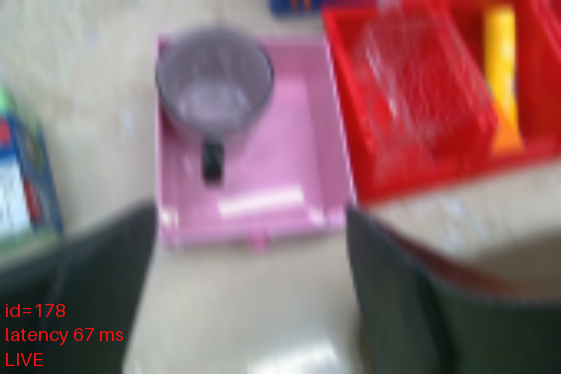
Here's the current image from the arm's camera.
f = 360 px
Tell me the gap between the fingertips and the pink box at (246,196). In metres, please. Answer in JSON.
{"value_m": 0.190}
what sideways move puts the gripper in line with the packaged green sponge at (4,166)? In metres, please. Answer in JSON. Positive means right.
{"right_m": -0.180}
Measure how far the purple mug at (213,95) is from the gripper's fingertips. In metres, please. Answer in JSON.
{"value_m": 0.219}
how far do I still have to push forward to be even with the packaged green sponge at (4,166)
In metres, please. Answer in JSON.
{"value_m": 0.084}
